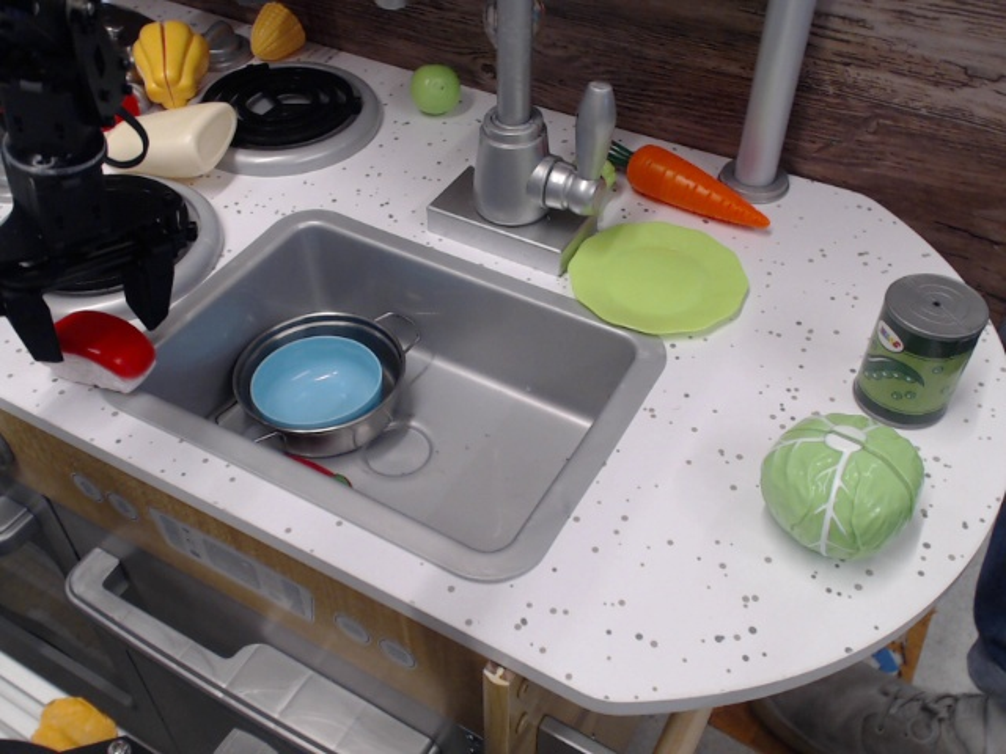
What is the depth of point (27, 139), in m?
0.388
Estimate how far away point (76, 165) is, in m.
0.395
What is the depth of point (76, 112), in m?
0.381
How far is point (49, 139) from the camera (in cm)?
38.8
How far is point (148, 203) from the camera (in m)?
0.455
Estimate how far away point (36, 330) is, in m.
0.439
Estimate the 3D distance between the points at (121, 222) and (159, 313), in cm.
5.7
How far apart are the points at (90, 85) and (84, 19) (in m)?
0.027
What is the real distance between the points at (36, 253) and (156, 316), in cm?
7.4
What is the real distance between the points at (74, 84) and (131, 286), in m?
0.134
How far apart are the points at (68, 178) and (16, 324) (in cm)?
8.0
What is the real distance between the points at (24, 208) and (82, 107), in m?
0.073
